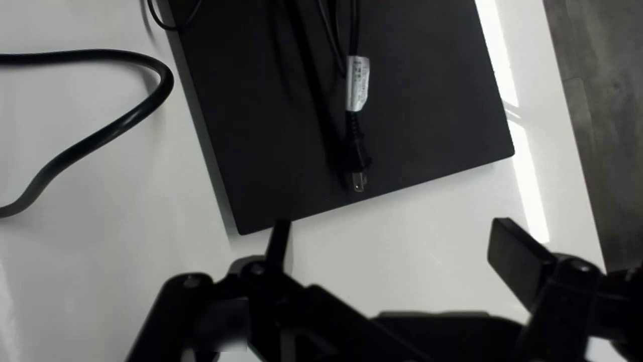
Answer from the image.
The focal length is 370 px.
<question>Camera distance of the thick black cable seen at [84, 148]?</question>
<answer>206 millimetres.</answer>
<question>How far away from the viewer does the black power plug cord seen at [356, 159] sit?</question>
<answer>262 millimetres.</answer>
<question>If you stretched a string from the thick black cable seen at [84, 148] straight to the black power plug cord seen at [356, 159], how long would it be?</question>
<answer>167 millimetres.</answer>
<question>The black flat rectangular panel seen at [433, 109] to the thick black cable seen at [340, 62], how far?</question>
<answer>81 millimetres.</answer>
